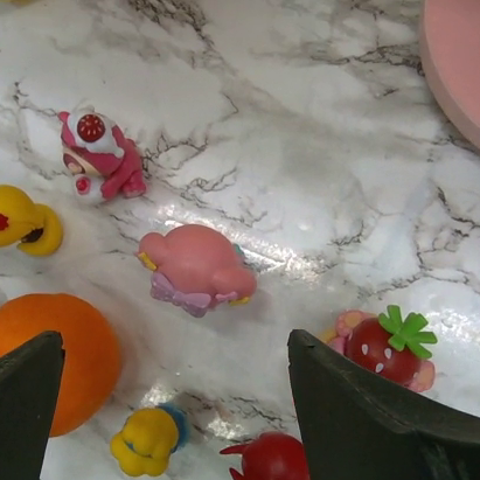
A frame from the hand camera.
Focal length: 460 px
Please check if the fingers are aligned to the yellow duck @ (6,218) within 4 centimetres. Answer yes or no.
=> No
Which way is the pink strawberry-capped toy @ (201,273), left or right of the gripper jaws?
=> right
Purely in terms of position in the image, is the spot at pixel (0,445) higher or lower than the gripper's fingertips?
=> Lower
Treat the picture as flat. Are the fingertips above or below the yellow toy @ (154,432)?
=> Above
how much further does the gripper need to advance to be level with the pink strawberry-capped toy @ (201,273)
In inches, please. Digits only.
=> 2.2
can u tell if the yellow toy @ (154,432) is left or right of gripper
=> left
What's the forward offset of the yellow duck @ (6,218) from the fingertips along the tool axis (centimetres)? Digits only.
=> 10.2
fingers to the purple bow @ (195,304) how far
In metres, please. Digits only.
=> 0.060
